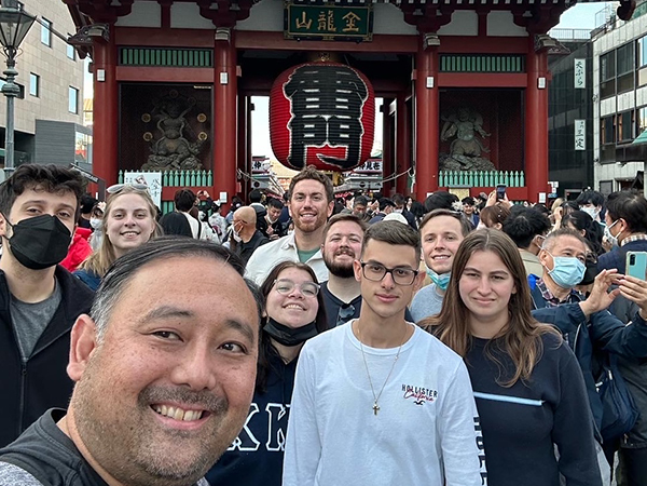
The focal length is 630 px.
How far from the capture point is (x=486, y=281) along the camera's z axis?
2.34 metres

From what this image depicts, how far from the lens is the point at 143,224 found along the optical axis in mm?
3406

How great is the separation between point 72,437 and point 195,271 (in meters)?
0.34

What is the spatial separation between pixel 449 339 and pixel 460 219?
1.13 m

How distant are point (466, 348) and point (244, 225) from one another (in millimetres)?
3510

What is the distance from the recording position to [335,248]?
3.12 m

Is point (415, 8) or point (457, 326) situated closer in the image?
point (457, 326)

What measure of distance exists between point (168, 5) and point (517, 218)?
13.3 m

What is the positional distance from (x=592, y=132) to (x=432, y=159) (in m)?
22.2

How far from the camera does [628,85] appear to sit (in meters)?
30.4

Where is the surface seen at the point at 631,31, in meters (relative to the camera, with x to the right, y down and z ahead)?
(14.88, -10.19, 29.72)

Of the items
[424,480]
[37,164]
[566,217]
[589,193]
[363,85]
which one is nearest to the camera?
[424,480]

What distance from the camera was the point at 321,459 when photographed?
82.6 inches

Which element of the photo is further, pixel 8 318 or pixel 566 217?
pixel 566 217

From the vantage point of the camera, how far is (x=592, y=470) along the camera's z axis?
219cm

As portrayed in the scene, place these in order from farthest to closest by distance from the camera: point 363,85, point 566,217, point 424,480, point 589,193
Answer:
point 363,85, point 589,193, point 566,217, point 424,480

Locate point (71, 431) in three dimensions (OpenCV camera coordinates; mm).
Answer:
(-419, 313, 1069)

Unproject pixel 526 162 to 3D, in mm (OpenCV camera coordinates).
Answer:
(5262, -2080, 16046)

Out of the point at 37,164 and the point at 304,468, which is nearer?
the point at 304,468

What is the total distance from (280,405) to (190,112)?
51.4ft

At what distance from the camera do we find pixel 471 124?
17.1 meters

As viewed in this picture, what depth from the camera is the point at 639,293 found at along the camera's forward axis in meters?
2.50

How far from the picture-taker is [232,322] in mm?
1117
